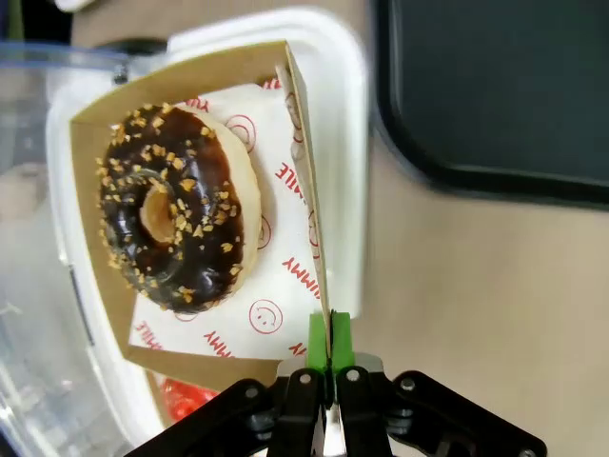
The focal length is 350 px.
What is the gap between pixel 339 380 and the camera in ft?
0.328

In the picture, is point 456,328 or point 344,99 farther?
point 456,328

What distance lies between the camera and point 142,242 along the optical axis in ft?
0.454

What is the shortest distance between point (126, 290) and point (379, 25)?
0.700 feet

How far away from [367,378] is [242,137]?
0.345ft

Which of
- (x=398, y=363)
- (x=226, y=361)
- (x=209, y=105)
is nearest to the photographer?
(x=209, y=105)

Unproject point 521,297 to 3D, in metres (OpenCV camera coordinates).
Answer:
(0.139, 0.041, 0.187)

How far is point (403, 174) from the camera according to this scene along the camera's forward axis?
0.195 m

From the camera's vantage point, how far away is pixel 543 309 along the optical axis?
183mm

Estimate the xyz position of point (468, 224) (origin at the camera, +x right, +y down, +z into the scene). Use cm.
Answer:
(9.7, -0.6, 18.9)

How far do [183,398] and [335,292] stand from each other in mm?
176

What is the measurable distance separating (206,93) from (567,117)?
0.197 m

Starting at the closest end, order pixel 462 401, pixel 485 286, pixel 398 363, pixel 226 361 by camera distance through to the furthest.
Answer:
pixel 462 401, pixel 226 361, pixel 485 286, pixel 398 363

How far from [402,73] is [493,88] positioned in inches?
2.11

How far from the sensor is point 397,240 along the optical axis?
20.7cm

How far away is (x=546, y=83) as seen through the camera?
151 mm

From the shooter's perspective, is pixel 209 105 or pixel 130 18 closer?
pixel 209 105

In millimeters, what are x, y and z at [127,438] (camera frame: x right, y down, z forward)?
(-250, 290, 383)

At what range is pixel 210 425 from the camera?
0.082 meters

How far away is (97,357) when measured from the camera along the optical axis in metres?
0.344

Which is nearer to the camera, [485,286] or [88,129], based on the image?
[88,129]

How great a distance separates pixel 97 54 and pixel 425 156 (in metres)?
0.202

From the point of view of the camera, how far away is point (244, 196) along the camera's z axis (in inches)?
5.08
